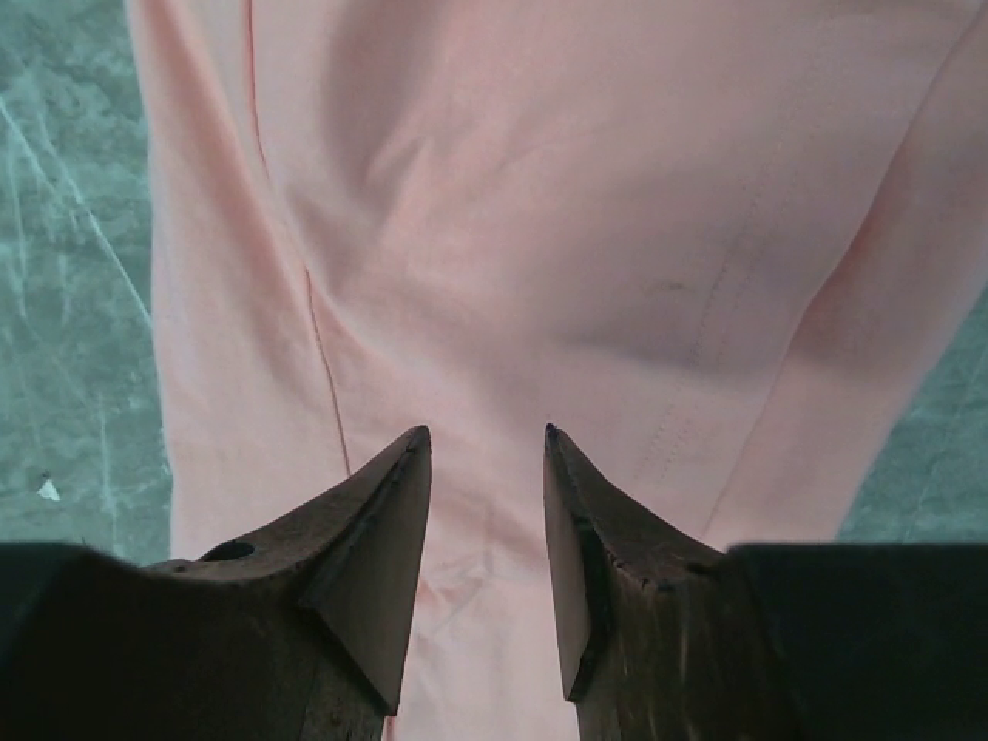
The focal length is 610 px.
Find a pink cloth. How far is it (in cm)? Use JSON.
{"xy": [681, 232], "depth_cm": 16.6}
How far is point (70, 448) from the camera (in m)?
0.229
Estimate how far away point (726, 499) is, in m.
0.196
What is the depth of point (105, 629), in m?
0.038
